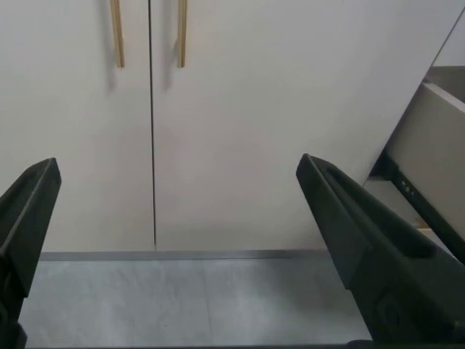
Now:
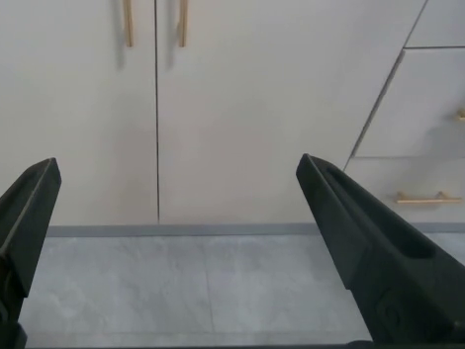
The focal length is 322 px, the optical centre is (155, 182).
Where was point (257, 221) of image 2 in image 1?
[262, 247]
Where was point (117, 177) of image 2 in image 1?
[109, 204]
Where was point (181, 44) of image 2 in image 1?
[180, 65]
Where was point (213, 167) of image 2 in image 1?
[214, 193]
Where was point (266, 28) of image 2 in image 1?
[277, 46]
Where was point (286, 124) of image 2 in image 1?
[296, 148]
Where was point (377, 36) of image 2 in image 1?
[402, 54]
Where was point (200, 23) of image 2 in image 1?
[201, 40]
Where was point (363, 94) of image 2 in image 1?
[383, 117]
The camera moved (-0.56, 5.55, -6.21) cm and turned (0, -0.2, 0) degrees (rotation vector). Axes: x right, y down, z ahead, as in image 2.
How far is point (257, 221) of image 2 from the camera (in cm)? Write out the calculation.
Same point in image 1: (262, 247)
Lens distortion: small
Corrected for the turn = (262, 247) rotated by (0, 0.2, 0) degrees = (263, 247)
Shift in y = 247 - 221 = 26 px
Pixels from centre = 247 - 182 = 65 px
Depth = (focal length * move down - pixels from centre * move ahead) / shift = (322 * 5.55 - 65 * (-6.21)) / 26 = (1787.1 - (-403.65)) / 26 = 2190.75 / 26 = 84.3 cm
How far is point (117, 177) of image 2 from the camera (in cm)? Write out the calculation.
Same point in image 1: (109, 204)
Lens distortion: small
Corrected for the turn = (109, 204) rotated by (0, 0.2, 0) degrees = (110, 204)
Shift in y = 204 - 177 = 27 px
Pixels from centre = 204 - 182 = 22 px
Depth = (focal length * move down - pixels from centre * move ahead) / shift = (322 * 5.55 - 22 * (-6.21)) / 27 = (1787.1 - (-136.62)) / 27 = 1923.72 / 27 = 71.2 cm
